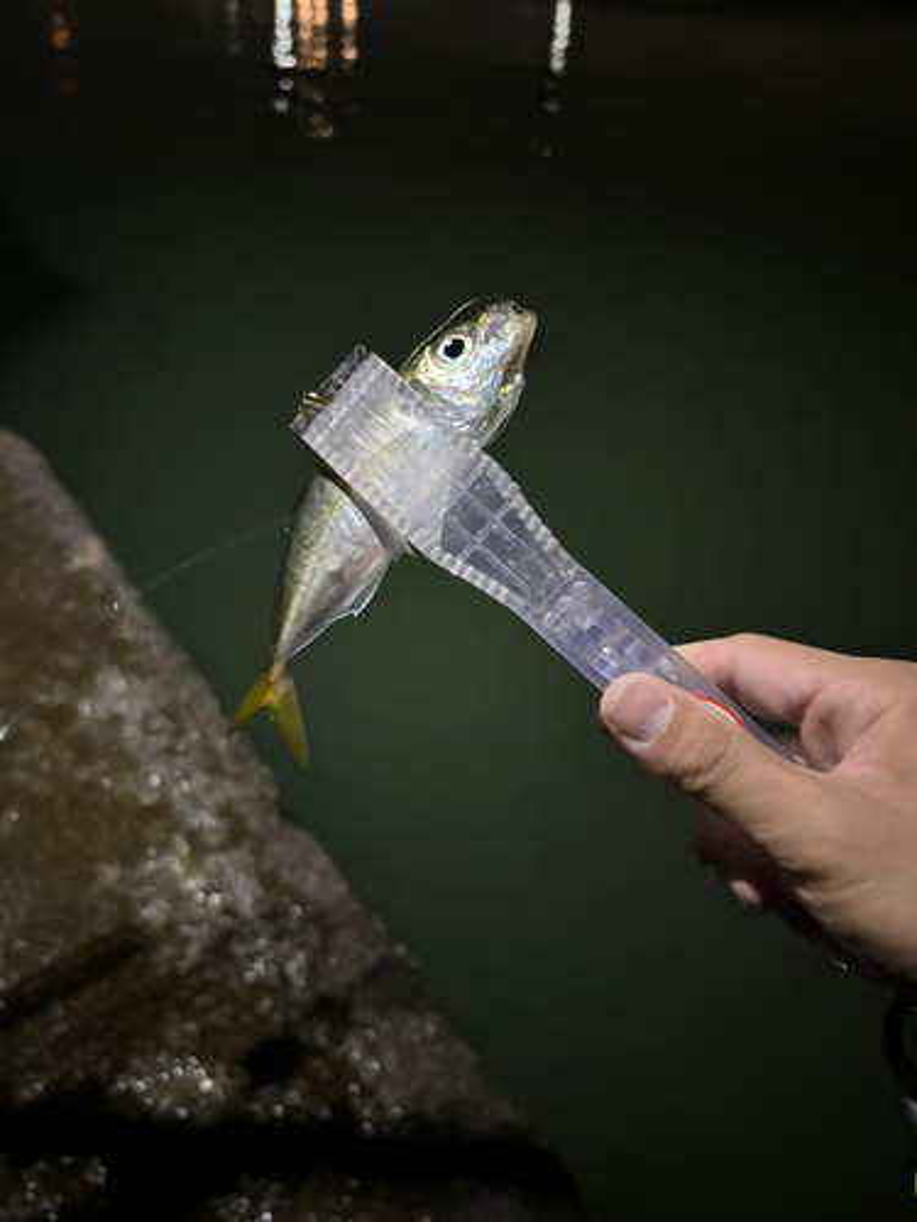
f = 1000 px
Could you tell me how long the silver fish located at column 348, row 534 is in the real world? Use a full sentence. The physical length of the silver fish located at column 348, row 534 comes to roughly 15.0cm.
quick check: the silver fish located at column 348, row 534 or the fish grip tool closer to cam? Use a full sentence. The silver fish located at column 348, row 534 and the fish grip tool differ in depth, and the closer of them is the fish grip tool.
